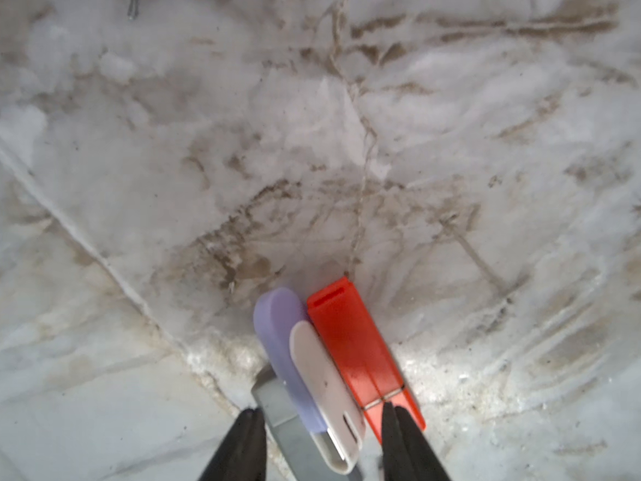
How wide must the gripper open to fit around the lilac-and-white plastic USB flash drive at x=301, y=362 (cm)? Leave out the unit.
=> 1.7
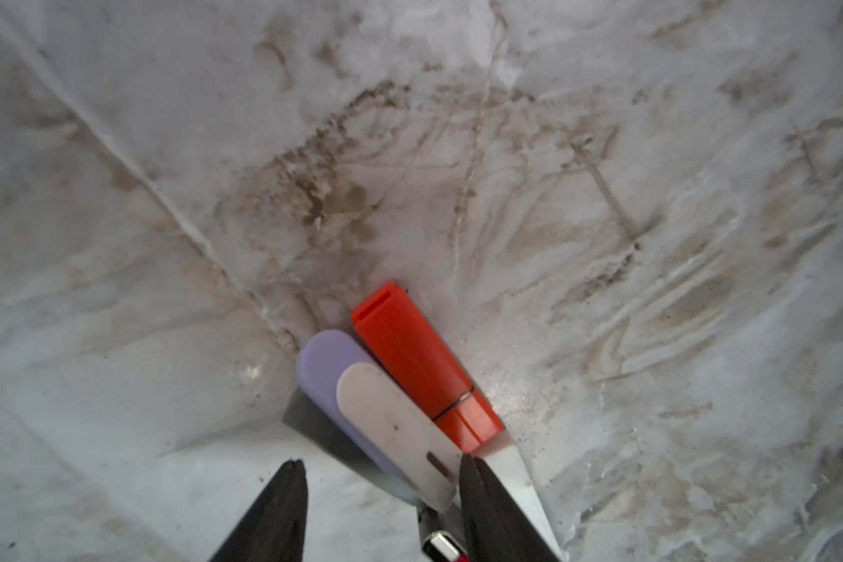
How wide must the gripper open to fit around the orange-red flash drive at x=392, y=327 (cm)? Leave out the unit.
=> 1.7
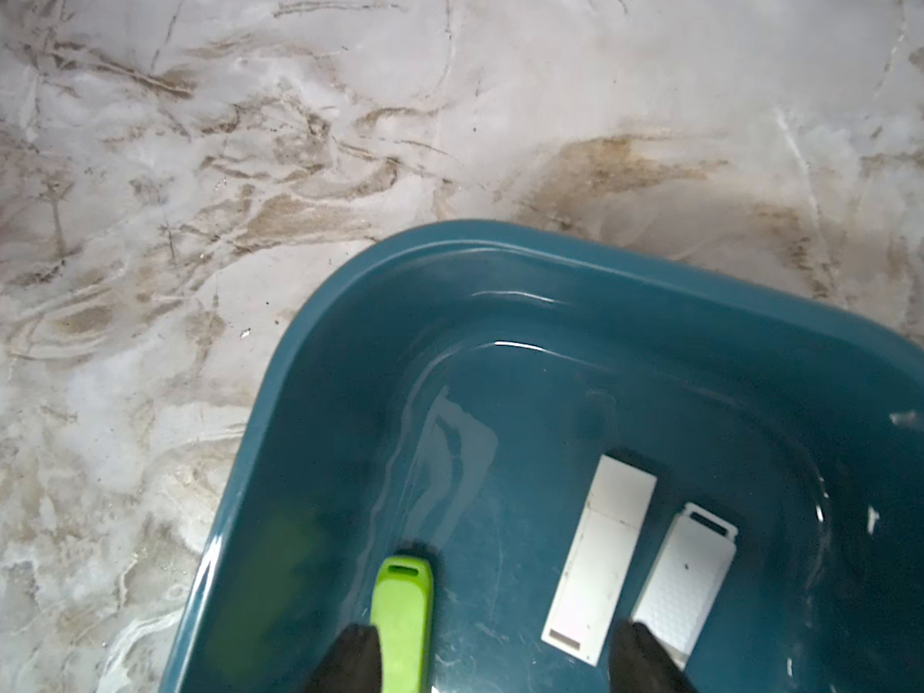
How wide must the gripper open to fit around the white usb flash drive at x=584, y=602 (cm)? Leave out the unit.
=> 1.8
